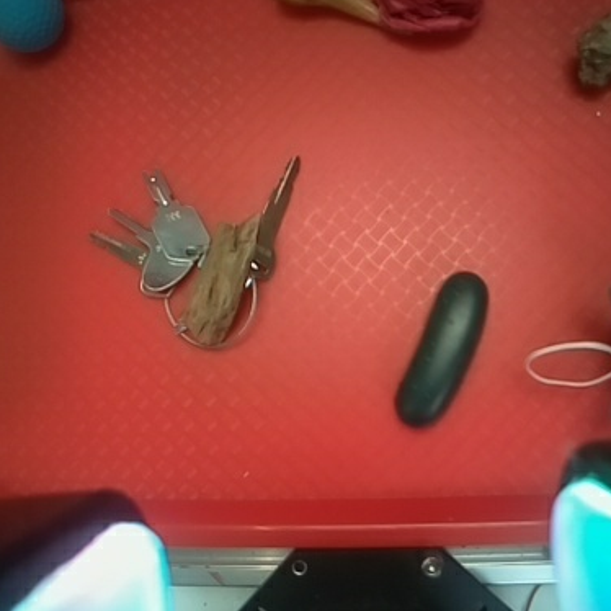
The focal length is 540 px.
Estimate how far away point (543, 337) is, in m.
0.248
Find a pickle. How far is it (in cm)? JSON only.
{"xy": [443, 350], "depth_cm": 23.6}
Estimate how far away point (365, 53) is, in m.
0.261
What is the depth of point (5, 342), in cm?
26.6
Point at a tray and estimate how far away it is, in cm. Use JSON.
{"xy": [360, 458], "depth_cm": 25.0}
